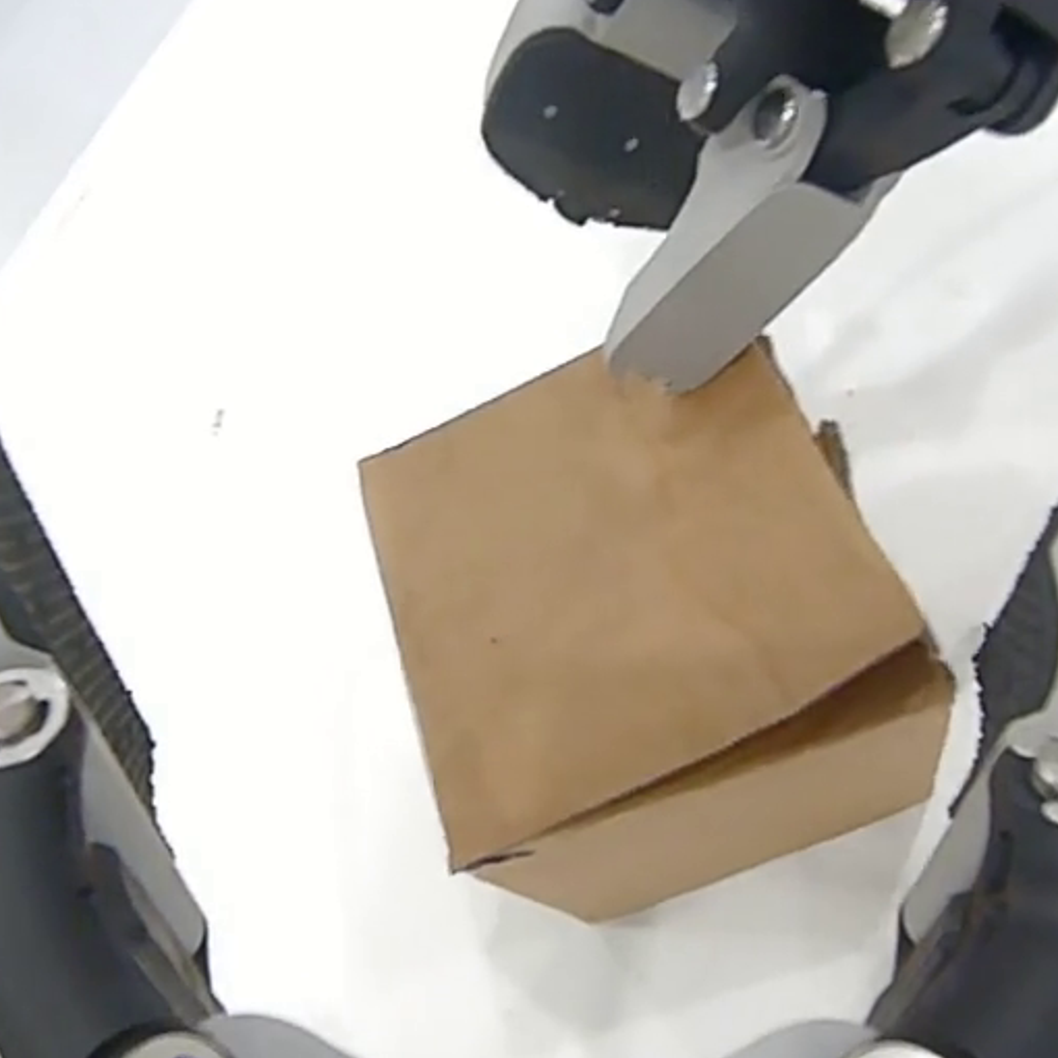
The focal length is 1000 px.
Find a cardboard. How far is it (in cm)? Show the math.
Position in the image: (673, 669)
Edge pixels: (416, 707), (868, 537)
Apparent span = √((868 − 416)² + (707 − 537)²) = 483 px
Real span ≈ 7.5 cm
Distance from the camera = focal length × real span ÷ apparent span = 1000 × 7.5 ÷ 483 = 15.5 cm
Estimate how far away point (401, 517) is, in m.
0.180
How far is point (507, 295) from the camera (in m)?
0.310
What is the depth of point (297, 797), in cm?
25.2
